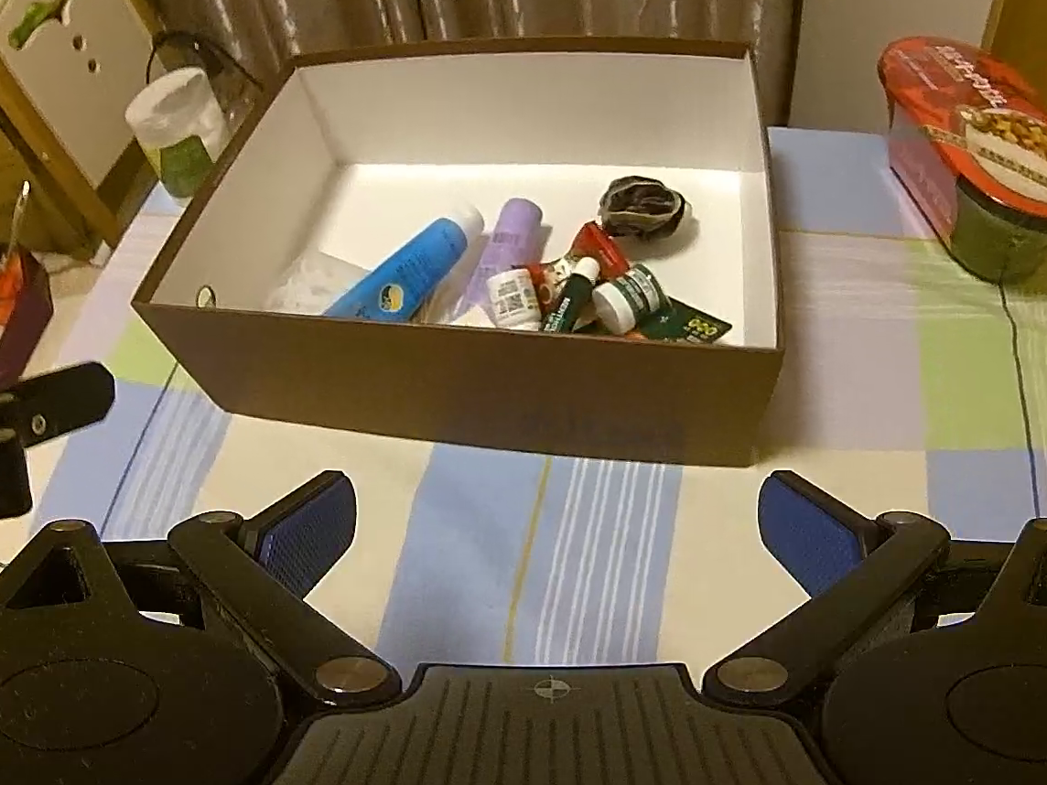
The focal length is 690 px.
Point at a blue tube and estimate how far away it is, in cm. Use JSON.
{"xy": [407, 277], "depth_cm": 41.5}
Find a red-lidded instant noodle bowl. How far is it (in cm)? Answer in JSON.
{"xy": [998, 169], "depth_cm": 35.5}
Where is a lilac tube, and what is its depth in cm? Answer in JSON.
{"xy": [514, 236], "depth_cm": 45.1}
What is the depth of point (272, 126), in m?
0.45
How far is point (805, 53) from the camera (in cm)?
123.9
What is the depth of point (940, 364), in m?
0.38
